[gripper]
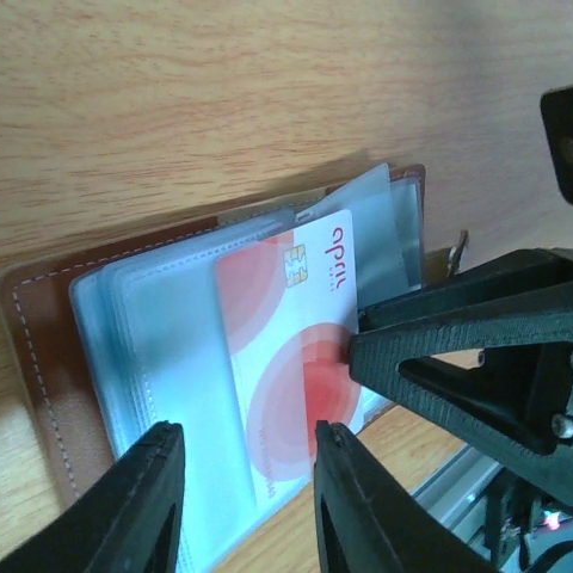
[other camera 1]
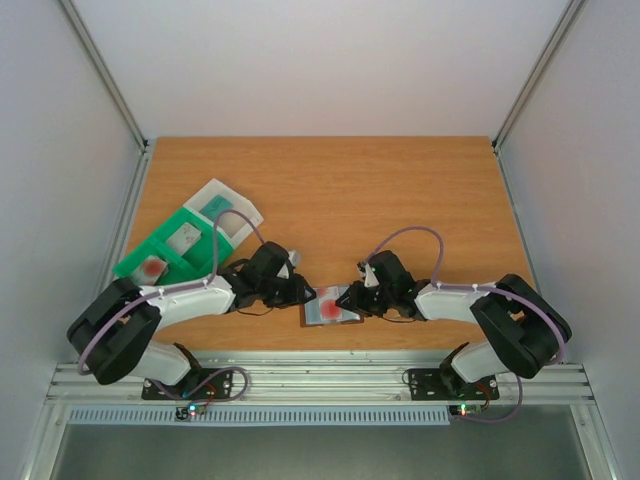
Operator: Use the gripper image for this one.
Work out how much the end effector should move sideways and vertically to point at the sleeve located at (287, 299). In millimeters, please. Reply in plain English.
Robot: About 10 mm to the right and 7 mm up.
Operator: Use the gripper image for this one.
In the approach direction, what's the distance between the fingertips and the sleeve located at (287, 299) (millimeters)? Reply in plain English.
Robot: 52 mm from the fingertips.
